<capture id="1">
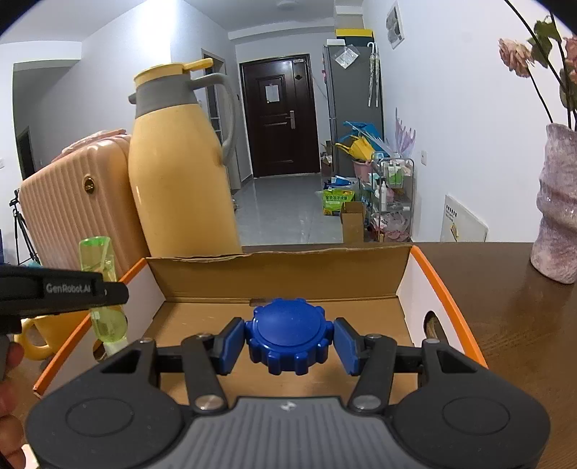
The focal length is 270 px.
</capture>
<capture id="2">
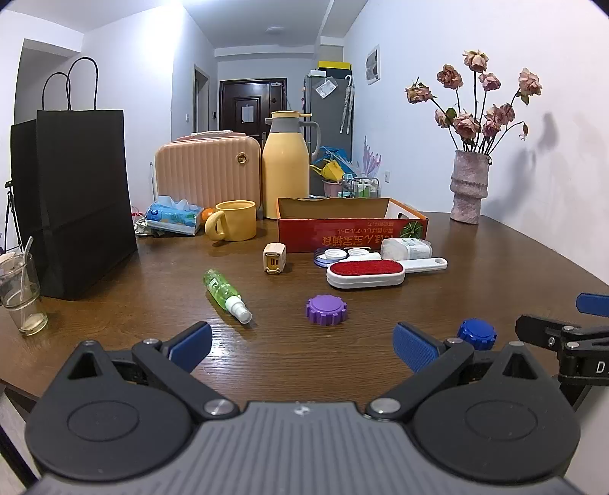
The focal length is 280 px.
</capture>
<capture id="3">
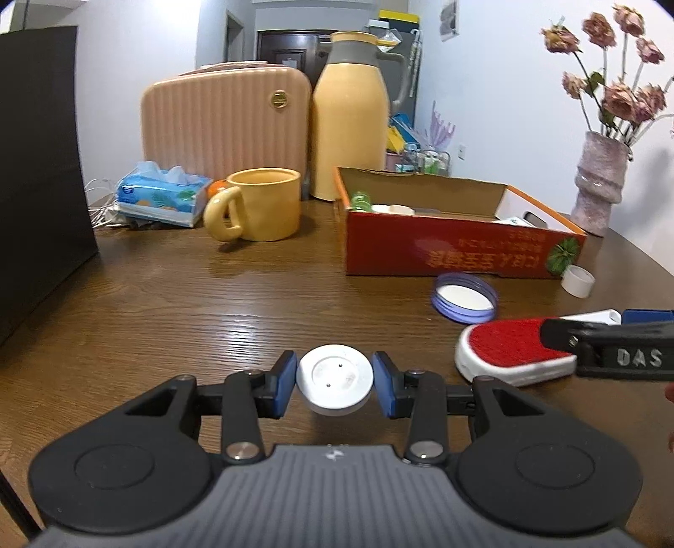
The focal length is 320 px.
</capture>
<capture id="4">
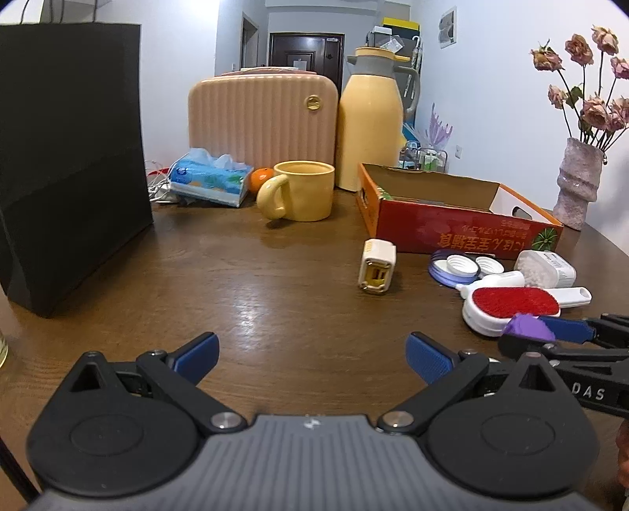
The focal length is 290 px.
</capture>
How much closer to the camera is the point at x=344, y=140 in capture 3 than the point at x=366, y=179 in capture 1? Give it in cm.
176.6 cm
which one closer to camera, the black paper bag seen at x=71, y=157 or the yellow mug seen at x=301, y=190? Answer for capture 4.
the black paper bag
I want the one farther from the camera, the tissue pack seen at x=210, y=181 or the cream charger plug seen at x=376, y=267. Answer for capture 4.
the tissue pack
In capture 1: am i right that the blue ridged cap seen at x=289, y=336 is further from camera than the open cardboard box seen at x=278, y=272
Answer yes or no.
no
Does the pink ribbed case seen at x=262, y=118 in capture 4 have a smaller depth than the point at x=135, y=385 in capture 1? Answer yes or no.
no
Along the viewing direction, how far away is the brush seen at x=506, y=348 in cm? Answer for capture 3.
19.9 cm
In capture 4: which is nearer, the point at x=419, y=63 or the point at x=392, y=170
the point at x=392, y=170
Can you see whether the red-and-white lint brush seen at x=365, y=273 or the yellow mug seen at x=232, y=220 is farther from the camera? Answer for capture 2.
the yellow mug
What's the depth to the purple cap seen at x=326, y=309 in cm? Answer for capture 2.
35.7 cm
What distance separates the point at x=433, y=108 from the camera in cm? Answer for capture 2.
133.3 cm
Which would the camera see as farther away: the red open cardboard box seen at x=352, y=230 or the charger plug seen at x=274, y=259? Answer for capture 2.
the red open cardboard box
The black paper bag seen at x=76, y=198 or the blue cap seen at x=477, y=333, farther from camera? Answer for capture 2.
the black paper bag
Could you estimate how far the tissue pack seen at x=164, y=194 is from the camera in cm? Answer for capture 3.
38.9 cm
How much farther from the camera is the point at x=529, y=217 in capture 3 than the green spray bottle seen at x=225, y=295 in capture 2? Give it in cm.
7.4 cm
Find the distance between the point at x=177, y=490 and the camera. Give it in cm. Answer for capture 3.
4.3 cm
